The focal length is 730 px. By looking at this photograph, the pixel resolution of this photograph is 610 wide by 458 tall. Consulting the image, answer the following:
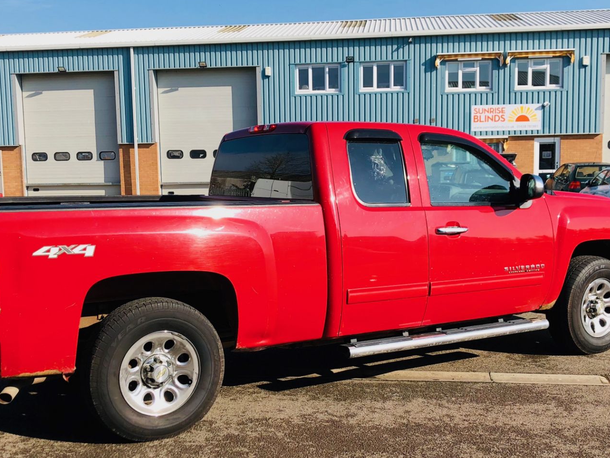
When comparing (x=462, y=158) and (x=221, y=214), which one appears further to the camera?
(x=462, y=158)

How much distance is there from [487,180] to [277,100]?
81.1ft

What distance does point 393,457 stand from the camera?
156 inches

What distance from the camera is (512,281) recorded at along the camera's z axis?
558 centimetres

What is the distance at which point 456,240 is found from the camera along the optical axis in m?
5.23

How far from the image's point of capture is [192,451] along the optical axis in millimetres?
4079

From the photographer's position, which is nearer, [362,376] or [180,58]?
[362,376]

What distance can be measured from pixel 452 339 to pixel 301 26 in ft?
96.0

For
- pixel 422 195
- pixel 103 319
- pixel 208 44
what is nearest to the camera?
pixel 103 319

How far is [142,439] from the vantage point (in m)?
4.14

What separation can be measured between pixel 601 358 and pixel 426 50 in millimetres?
24707

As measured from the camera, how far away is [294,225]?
458cm

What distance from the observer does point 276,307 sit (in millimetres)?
4547

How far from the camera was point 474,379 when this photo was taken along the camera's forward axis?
547cm

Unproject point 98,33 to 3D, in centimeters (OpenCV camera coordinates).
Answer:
(-990, -937, 3492)

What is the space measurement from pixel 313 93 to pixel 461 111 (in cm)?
600

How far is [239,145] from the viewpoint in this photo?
5824 millimetres

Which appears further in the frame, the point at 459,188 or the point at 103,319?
the point at 459,188

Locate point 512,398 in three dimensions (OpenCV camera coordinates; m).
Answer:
(1.43, 1.17, 5.01)

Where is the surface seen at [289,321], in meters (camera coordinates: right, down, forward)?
(-0.10, 0.59, 4.64)

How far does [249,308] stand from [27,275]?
132 centimetres

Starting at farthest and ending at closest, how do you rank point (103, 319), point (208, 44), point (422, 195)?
point (208, 44)
point (422, 195)
point (103, 319)

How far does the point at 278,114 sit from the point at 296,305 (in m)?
25.7
